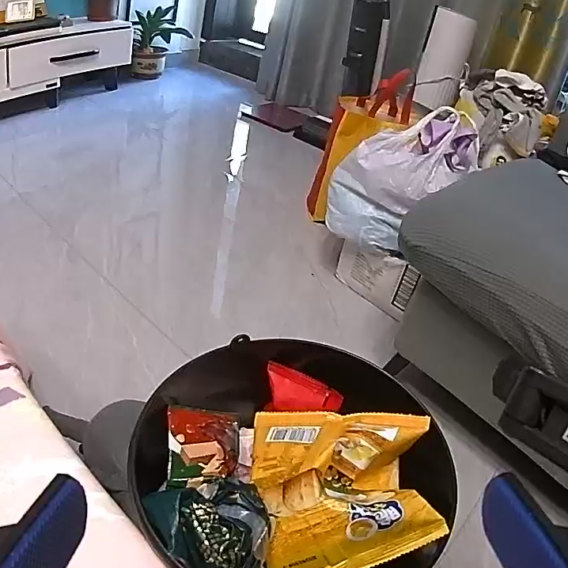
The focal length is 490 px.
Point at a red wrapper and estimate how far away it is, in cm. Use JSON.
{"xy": [297, 387], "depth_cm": 38.6}
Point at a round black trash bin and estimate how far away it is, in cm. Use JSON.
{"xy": [440, 457], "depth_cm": 34.0}
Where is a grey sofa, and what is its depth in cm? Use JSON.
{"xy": [554, 260], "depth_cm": 63.4}
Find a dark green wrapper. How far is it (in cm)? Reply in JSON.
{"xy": [215, 530], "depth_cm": 26.1}
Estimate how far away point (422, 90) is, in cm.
148.2
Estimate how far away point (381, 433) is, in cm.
31.9
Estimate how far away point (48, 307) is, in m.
0.95
